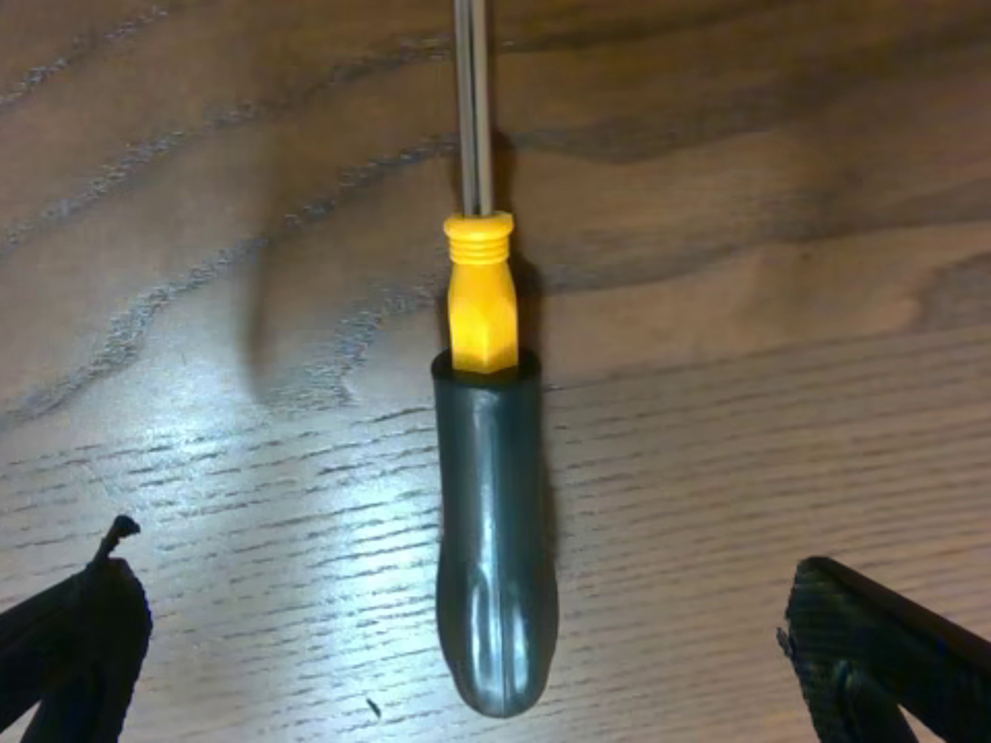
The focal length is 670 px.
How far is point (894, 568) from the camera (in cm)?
14.3
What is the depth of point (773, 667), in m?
0.155
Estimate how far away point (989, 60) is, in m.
0.101
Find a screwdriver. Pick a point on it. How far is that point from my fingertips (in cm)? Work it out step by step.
Where the fingertips would meet: pixel (458, 614), depth: about 9.5 cm
Screwdriver: pixel (496, 591), depth: about 11.9 cm
Forward = object depth - fingertip depth = 11.9 - 9.5 = 2.4 cm
Right of the fingertips: about 0.7 cm
Down from the fingertips: about 0.5 cm
Distance = sqrt(forward^2 + right^2 + down^2) = sqrt(2.4^2 + 0.7^2 + 0.5^2) = 2.5 cm
